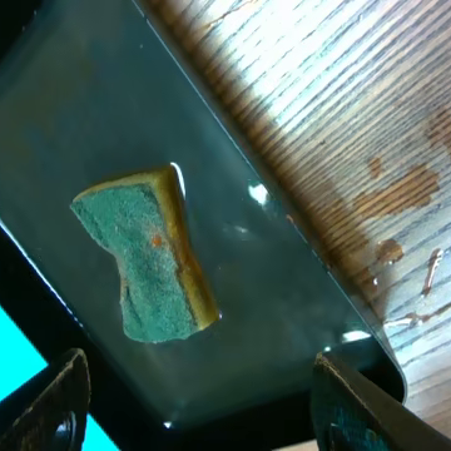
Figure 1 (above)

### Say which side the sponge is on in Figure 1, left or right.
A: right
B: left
B: left

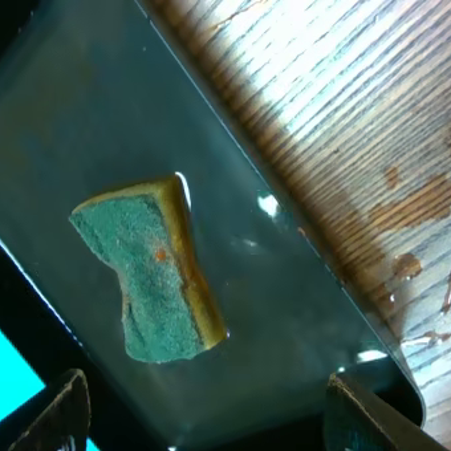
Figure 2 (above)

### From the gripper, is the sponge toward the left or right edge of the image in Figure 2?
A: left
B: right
A: left

